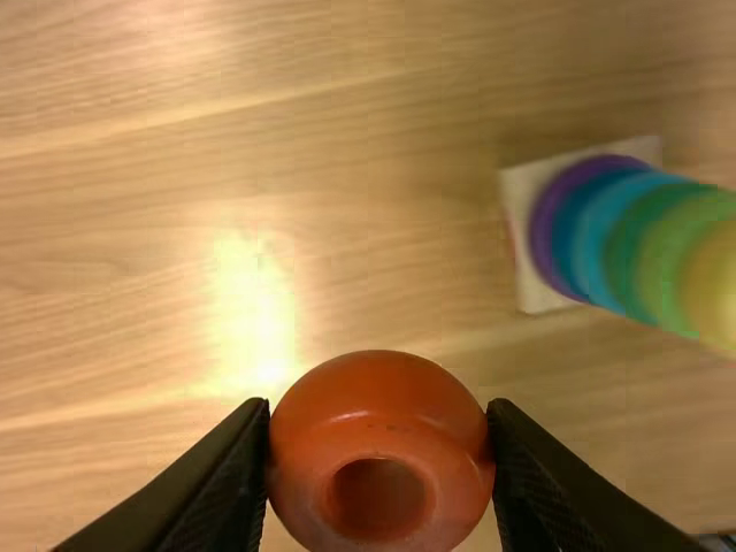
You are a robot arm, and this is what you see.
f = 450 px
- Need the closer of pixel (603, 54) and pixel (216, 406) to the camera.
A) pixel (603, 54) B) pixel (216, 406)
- A)
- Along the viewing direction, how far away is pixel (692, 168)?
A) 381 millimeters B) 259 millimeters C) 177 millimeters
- B)
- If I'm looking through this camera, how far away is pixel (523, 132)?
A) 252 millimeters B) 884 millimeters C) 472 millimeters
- A)
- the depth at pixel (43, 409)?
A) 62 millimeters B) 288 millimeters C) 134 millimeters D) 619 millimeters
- B)
